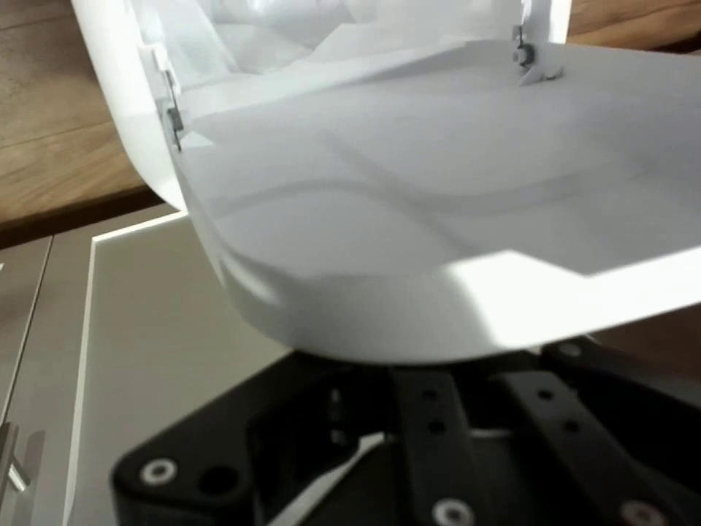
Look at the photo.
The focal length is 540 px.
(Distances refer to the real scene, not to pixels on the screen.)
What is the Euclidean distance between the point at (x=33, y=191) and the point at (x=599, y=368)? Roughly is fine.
Approximately 922 millimeters.
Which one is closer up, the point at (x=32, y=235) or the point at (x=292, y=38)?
The point at (x=292, y=38).
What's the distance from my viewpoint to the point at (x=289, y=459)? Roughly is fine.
Approximately 112 millimeters.
